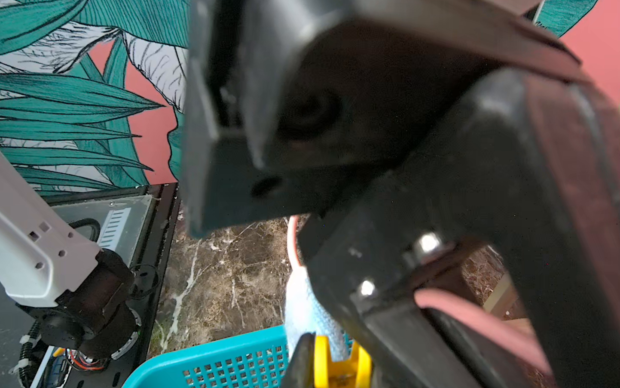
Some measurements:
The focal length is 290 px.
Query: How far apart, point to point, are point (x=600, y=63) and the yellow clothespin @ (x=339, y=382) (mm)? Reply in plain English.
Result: From point (x=600, y=63) to the yellow clothespin @ (x=339, y=382) it is 628 mm.
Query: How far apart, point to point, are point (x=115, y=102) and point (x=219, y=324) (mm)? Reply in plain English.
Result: From point (x=115, y=102) to point (x=219, y=324) it is 405 mm.
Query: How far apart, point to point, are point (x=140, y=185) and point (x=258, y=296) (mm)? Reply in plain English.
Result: From point (x=140, y=185) to point (x=258, y=296) it is 383 mm.
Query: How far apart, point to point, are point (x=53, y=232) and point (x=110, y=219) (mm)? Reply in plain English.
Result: From point (x=53, y=232) to point (x=110, y=219) it is 315 mm.
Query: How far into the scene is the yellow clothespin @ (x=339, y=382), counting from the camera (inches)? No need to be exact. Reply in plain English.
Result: The distance from the camera to the yellow clothespin @ (x=339, y=382) is 3 in.
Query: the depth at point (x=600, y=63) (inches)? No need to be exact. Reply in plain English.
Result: Point (x=600, y=63) has a depth from the camera of 16 in.
